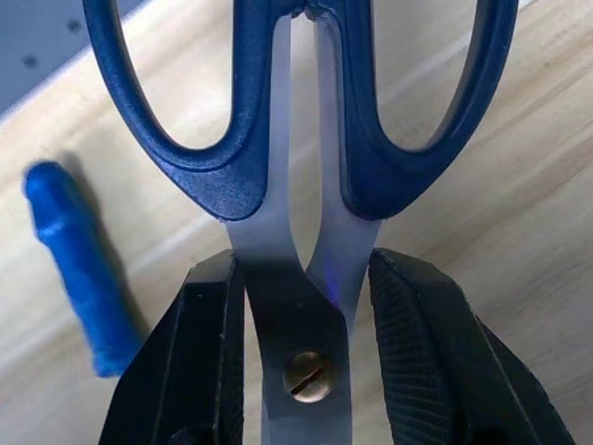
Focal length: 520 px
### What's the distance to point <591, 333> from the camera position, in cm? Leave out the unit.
15.3

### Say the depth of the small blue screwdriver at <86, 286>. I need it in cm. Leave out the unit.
18.0

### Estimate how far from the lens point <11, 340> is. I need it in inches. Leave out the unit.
8.2

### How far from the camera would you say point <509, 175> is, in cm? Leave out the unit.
16.6

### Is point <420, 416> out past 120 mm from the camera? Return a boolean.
false

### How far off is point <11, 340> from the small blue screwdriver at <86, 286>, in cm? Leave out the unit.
5.9

